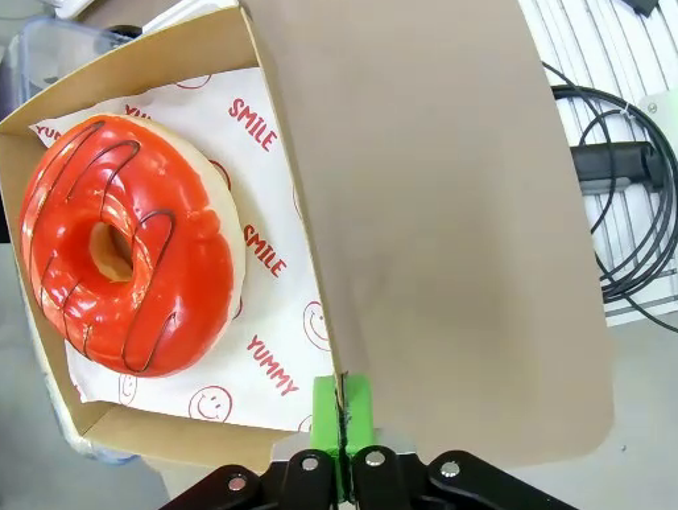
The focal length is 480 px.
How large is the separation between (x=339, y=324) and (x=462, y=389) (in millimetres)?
130

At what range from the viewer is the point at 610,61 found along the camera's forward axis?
45.0cm

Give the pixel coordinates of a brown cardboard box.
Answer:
(135, 62)

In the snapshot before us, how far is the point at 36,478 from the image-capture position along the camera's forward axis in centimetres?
245.2

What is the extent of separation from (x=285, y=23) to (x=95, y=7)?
33.1 cm

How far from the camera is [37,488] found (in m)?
2.473

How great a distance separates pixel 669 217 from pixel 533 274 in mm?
190

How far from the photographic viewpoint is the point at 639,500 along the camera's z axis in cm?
102.9

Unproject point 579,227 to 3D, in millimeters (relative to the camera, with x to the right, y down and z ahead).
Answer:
(198, -23, 358)

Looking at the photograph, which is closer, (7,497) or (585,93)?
(585,93)

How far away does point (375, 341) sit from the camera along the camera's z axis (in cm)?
43.7

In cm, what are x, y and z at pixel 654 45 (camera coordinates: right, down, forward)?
(36.2, -24.0, 42.4)

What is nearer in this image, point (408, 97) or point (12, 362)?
point (408, 97)

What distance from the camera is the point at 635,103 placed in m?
0.445

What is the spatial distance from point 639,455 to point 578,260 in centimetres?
105.2

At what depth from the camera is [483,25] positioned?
370mm

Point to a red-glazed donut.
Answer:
[127, 247]

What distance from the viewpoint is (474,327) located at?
15.77 inches

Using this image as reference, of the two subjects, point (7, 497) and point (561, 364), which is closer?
point (561, 364)
